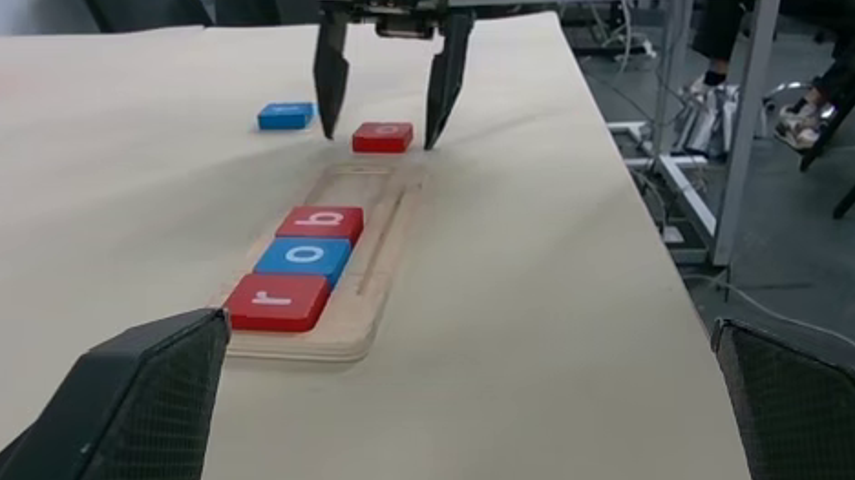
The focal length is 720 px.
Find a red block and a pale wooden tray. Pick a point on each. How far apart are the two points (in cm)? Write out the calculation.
Red block: at (265, 303), depth ≈ 22.4 cm
Pale wooden tray: at (382, 185), depth ≈ 32.7 cm
Difference in the image plane ≈ 6.1 cm
Depth difference = 32.7 - 22.4 = 10.3 cm
Total distance = √(difference in the image plane² + depth difference²) = √(6.1² + 10.3²) = 12.0 cm
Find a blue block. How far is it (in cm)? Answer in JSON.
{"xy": [289, 254], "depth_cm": 25.4}
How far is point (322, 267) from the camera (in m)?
0.243
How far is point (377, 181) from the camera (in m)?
0.332
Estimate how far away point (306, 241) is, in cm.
26.1
